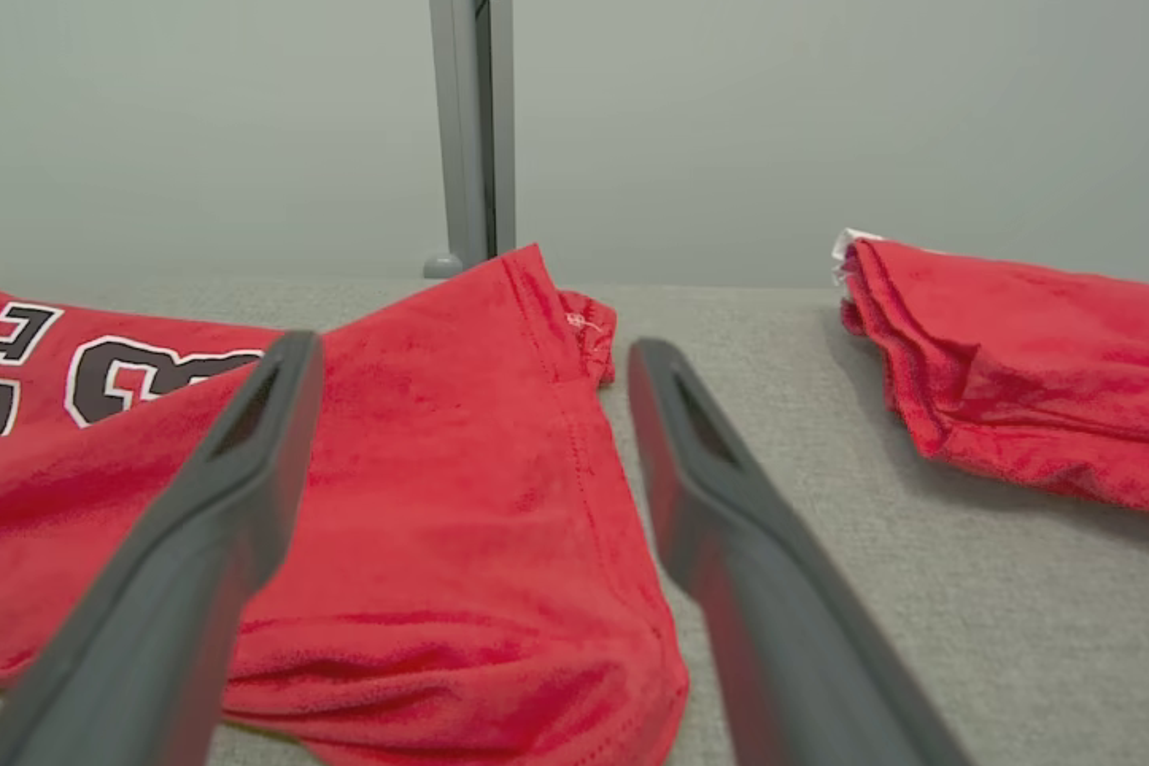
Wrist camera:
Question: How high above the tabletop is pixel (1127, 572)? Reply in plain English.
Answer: Its height is 0.0 cm.

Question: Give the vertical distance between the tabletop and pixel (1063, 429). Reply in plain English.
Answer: Its height is 2.6 cm.

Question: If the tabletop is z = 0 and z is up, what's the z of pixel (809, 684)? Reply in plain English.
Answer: Its height is 12.8 cm.

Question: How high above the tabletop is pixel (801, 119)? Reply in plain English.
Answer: It's 0.0 cm up.

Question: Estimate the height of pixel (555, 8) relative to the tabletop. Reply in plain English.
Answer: Its height is 8.4 cm.

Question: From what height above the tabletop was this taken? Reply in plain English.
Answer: It's 18.7 cm up.

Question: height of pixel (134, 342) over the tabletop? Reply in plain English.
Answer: Its height is 2.7 cm.

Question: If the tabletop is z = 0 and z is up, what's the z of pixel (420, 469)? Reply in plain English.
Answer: It's 1.8 cm up.

